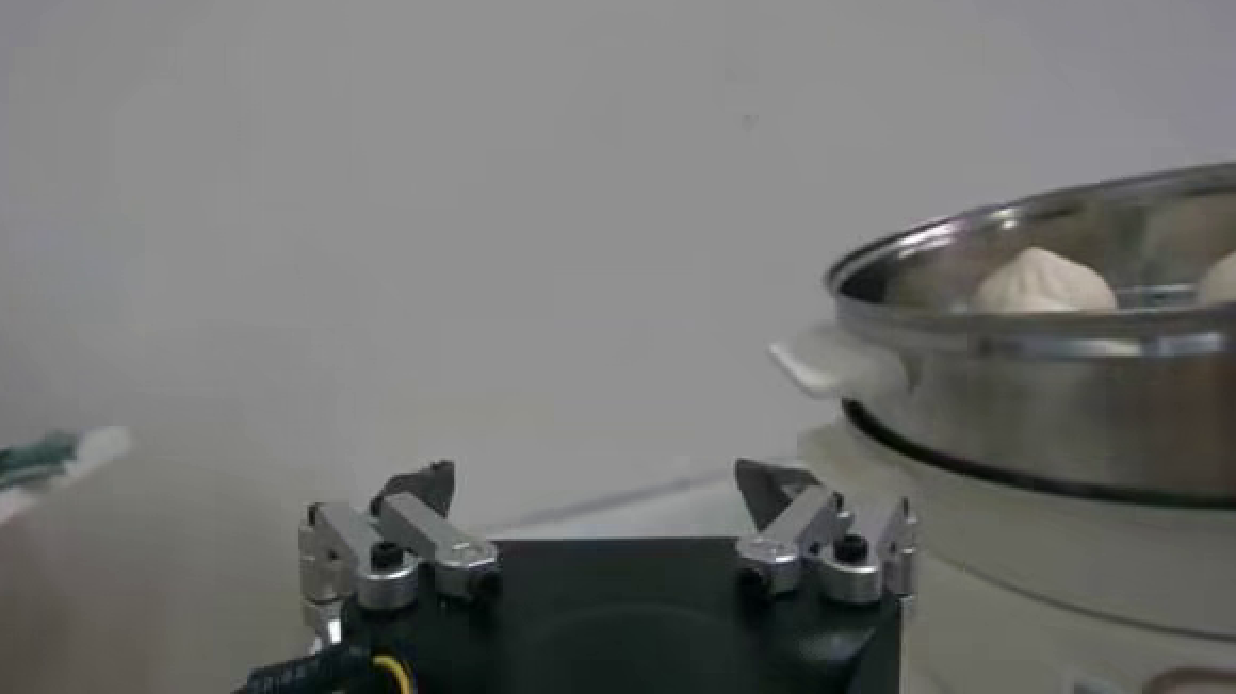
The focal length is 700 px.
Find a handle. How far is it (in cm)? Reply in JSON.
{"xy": [836, 367], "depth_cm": 32.8}
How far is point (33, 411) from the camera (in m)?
0.664
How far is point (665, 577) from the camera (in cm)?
16.0
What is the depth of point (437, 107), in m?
0.606
